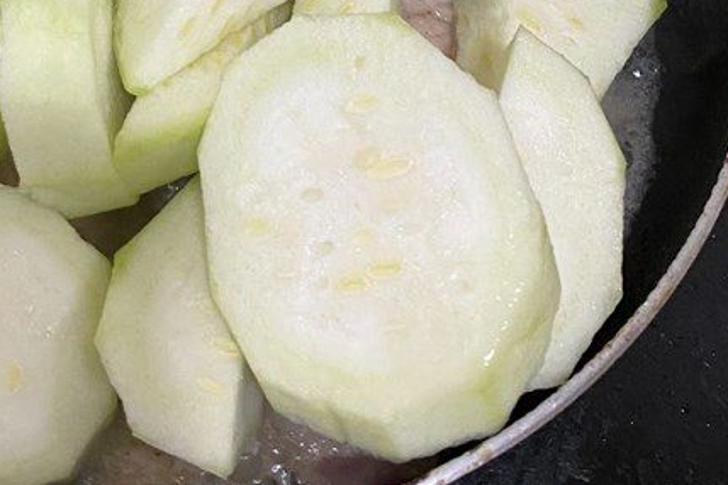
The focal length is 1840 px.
In camera coordinates, the sliced gourd at [374, 236] has a depth of 331 mm.
In camera coordinates, the gourd wedge at [569, 190] has a depth of 357 mm.
In camera coordinates, the spot at [73, 65] has a depth of 353 mm.
In camera coordinates, the spot at [190, 233] has a depth of 346 mm.
In camera coordinates, the spot at [267, 278] has a depth of 330 mm.
In camera coordinates, the spot at [158, 356] has a depth of 339 mm.
